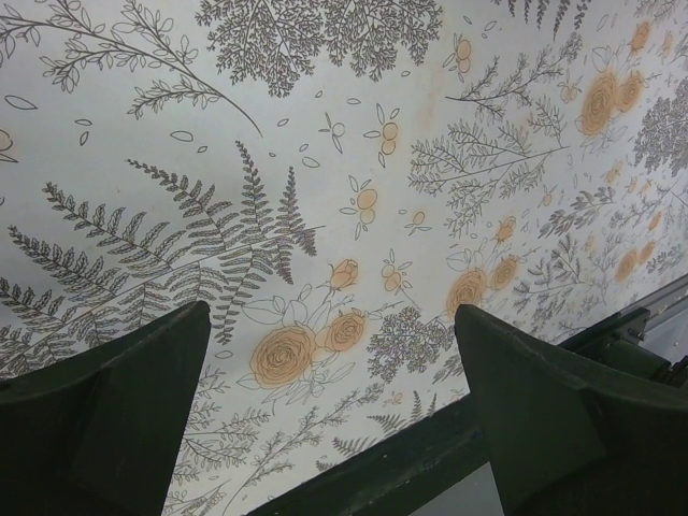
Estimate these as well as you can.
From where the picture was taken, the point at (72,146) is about 15 centimeters away.
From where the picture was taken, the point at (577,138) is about 31 centimeters away.
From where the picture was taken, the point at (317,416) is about 27 centimeters away.
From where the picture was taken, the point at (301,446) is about 28 centimeters away.
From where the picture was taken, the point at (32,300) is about 16 centimeters away.
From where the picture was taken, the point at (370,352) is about 28 centimeters away.
